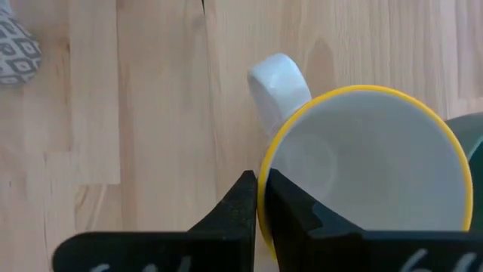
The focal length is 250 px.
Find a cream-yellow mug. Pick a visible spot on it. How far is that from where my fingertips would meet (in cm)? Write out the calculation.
Where the fingertips would meet: pixel (262, 178), depth ≈ 10.9 cm
Cream-yellow mug: pixel (364, 147), depth ≈ 11.0 cm
Forward = object depth - fingertip depth = 11.0 - 10.9 = 0.1 cm
Right of the fingertips ≈ 4.6 cm
Down from the fingertips ≈ -1.4 cm
Total distance = sqrt(forward^2 + right^2 + down^2) = sqrt(0.1^2 + 4.6^2 + (-1.4)^2) = 4.8 cm
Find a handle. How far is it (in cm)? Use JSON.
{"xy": [279, 89], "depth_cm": 9.9}
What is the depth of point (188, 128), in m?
0.238
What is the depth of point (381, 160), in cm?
10.6
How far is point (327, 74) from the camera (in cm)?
19.5
